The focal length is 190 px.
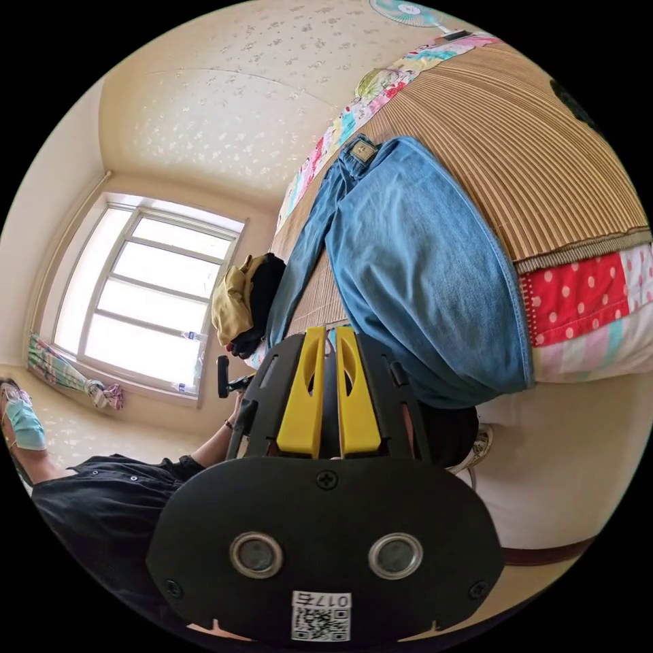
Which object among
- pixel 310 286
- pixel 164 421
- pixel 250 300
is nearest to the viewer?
pixel 310 286

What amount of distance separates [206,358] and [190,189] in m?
1.760

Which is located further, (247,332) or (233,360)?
(233,360)

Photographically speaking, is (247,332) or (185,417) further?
(185,417)

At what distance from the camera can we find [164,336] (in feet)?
4.353

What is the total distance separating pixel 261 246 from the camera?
5.471 ft

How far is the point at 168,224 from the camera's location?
141.6cm

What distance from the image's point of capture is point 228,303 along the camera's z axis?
1.909 feet

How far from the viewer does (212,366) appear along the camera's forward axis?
1.388 metres

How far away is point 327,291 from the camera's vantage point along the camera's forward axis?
0.372m

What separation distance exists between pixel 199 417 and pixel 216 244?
1680 millimetres

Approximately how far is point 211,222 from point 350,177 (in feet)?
6.319

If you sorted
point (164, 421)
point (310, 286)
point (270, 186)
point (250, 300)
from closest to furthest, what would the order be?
1. point (310, 286)
2. point (250, 300)
3. point (164, 421)
4. point (270, 186)

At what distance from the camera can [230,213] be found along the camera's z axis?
1550mm

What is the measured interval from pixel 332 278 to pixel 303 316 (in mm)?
117

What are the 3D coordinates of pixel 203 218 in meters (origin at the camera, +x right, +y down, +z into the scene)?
(-1.271, -1.188, 1.528)

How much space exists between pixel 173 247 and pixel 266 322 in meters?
1.738

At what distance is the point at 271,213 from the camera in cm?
175.0

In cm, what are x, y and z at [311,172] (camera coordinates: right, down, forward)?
(-8.0, -91.9, 86.1)

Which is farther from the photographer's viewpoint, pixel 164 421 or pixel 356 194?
pixel 164 421

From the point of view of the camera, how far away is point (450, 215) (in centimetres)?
15.6

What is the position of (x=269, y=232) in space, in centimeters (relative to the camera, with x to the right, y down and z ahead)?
(-57.2, -101.4, 171.5)

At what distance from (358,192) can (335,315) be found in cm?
26.2
